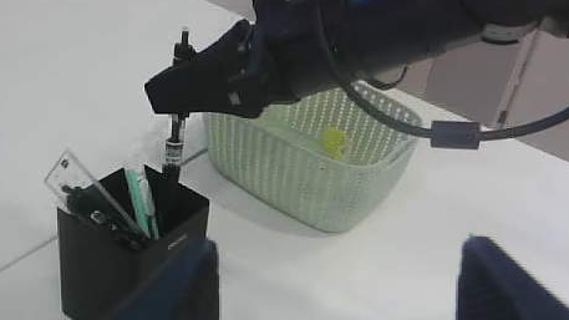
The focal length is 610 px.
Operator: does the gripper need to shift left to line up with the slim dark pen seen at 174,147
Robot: Yes.
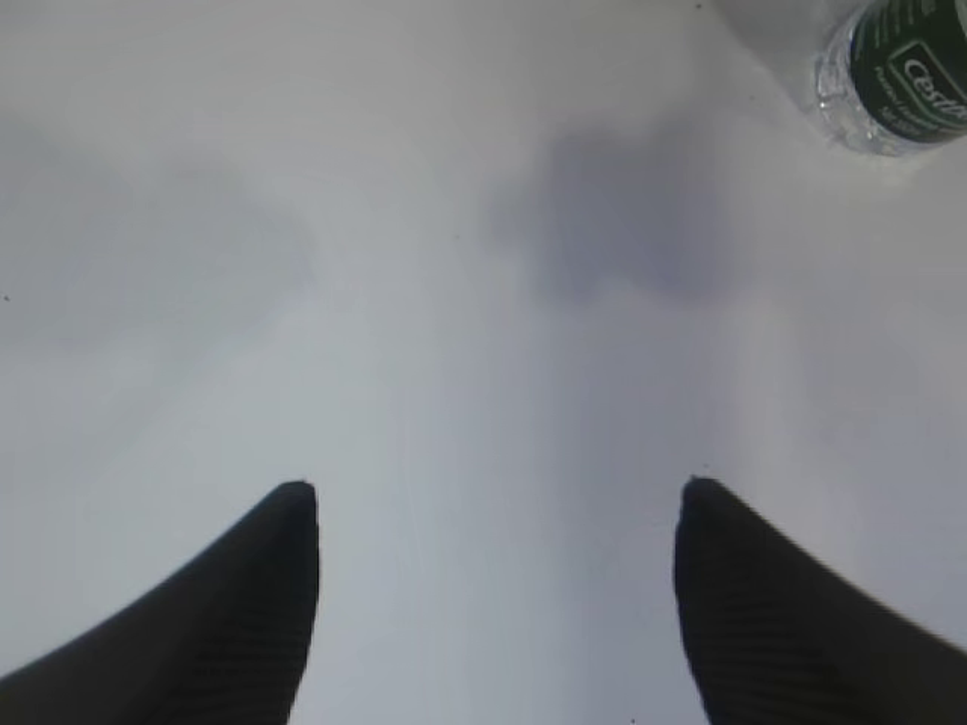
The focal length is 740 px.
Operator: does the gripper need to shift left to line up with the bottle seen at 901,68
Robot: No.
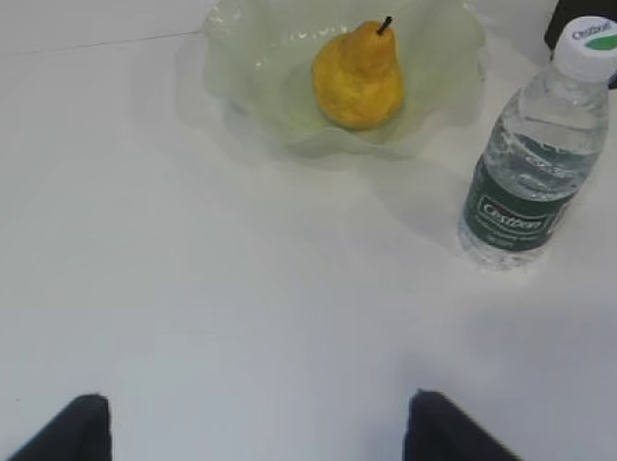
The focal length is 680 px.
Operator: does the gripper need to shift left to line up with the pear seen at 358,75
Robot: No.
